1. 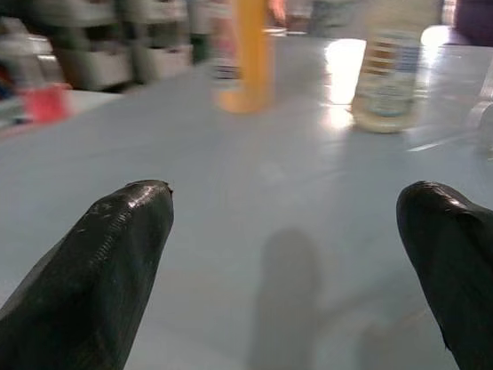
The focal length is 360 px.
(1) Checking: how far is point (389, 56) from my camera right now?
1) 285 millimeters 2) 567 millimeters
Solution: 1
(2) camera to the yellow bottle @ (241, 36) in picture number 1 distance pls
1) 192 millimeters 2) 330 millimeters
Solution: 2
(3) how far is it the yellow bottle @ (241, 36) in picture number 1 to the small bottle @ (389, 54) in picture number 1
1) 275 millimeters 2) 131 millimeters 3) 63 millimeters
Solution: 2
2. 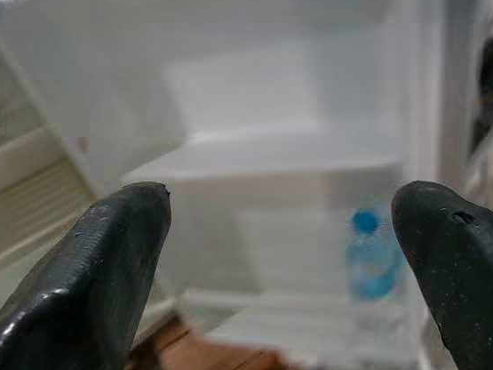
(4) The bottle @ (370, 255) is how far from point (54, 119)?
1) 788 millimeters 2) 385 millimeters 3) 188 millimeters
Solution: 2
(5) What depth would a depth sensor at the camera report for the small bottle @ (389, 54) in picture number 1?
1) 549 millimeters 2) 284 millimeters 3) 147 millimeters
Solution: 2
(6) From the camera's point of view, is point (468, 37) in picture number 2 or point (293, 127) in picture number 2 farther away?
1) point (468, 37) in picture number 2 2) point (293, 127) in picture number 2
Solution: 2
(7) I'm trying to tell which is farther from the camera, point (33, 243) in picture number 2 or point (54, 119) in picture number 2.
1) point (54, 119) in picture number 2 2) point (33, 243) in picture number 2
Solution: 2
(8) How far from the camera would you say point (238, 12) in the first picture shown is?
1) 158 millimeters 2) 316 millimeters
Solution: 2
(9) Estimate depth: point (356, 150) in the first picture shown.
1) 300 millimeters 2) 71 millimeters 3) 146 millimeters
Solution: 1
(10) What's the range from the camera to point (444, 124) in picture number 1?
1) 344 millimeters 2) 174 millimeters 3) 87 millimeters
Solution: 1
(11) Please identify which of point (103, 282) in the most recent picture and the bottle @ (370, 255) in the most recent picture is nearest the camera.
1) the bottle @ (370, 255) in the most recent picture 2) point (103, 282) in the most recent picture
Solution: 2
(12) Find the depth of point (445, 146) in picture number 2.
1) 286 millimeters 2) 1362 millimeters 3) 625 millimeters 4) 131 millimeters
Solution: 1
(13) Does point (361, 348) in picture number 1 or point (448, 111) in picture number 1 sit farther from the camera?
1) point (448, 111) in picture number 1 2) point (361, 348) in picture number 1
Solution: 1
